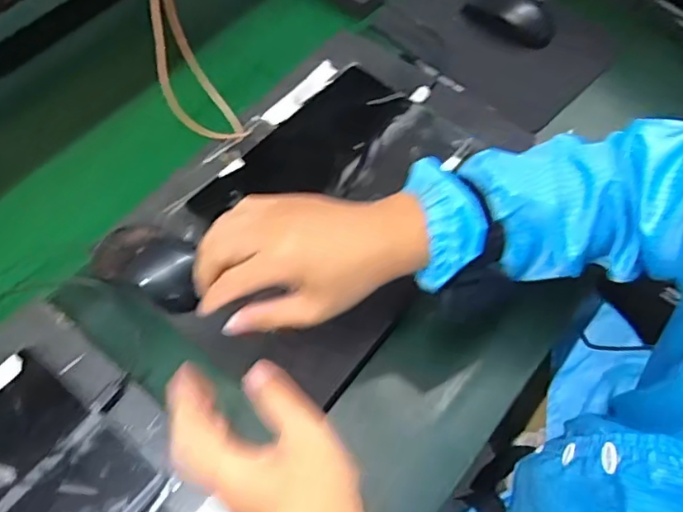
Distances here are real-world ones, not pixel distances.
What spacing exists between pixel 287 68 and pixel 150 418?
44.4cm

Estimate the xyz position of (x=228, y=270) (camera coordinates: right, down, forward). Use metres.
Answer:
(-0.080, 0.010, 0.412)

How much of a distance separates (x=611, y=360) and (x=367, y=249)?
1.341 ft

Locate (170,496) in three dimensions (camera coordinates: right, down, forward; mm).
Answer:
(-128, 180, 438)

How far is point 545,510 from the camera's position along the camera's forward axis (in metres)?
0.443

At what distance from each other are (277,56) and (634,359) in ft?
1.795

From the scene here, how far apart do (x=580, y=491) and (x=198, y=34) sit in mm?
782

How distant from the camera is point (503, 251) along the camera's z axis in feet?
1.438

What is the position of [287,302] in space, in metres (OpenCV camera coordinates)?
(-0.037, 0.033, 0.409)

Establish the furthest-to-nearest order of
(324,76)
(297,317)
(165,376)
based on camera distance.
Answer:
(324,76) > (165,376) > (297,317)

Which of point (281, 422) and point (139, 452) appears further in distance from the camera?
point (139, 452)

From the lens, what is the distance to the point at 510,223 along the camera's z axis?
0.427m

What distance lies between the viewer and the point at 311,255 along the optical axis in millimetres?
399

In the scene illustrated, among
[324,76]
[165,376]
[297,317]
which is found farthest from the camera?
[324,76]

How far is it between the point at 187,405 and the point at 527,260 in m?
0.267

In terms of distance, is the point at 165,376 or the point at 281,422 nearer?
the point at 281,422

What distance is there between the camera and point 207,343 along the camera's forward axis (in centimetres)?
51.4

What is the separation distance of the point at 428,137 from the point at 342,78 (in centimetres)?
11.3

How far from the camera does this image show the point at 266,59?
0.711m

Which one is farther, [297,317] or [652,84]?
[652,84]

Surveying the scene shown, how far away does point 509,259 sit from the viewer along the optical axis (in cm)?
44.1

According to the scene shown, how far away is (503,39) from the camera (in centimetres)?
68.9

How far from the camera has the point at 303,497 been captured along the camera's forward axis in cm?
34.8
